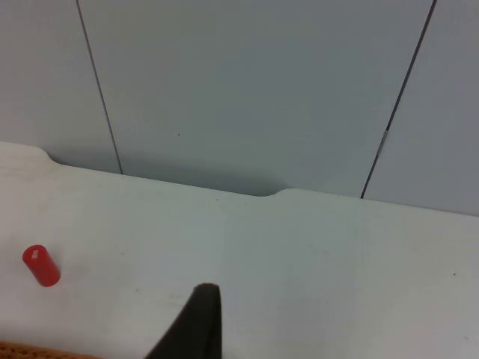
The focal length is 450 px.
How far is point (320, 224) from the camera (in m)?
0.70
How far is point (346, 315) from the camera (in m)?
0.60
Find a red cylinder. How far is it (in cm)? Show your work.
Position in the image: (41, 265)
Endpoints: (32, 272), (51, 259)
Span in pixels = √((51 - 32)² + (272 - 259)²) = 23 px
True span ≈ 2.9 cm
Depth = focal length × true span / span in pixels = 450 × 2.9 / 23 = 56.7 cm
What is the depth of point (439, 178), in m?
0.67
